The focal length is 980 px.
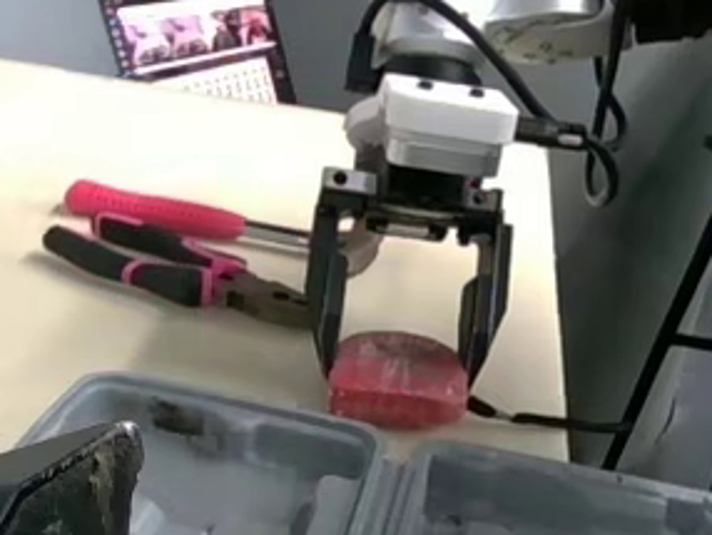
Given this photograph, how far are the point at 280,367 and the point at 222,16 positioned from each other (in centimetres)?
78.1

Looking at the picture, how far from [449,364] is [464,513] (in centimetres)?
9.4

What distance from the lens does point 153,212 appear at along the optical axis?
0.52 m

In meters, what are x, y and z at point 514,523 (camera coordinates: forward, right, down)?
(0.316, 0.052, 0.084)

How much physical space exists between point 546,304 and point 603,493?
0.16 meters

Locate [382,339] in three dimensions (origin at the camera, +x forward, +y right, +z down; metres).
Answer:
(0.407, 0.011, 0.030)

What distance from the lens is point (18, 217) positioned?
19.88 inches

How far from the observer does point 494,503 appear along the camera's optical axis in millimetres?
323

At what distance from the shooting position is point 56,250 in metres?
0.47

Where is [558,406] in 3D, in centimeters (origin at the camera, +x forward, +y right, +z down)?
(39.4, 8.3, 5.7)

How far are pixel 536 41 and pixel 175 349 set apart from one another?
197 millimetres

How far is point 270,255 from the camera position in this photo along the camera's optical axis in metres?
0.51

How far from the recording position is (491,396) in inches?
15.66

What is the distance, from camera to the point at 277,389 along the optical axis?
0.38 meters

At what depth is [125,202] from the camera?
52.3 centimetres

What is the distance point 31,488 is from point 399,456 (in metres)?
0.29

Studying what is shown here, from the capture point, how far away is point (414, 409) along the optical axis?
377 mm
